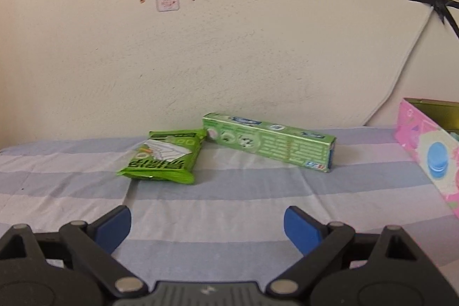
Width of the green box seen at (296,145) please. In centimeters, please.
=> 4.6cm.
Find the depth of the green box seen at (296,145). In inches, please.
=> 12.3in.
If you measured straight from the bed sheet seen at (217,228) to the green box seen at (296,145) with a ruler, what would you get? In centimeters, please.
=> 14.8cm.
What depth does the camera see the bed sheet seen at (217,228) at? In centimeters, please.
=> 23.7cm.
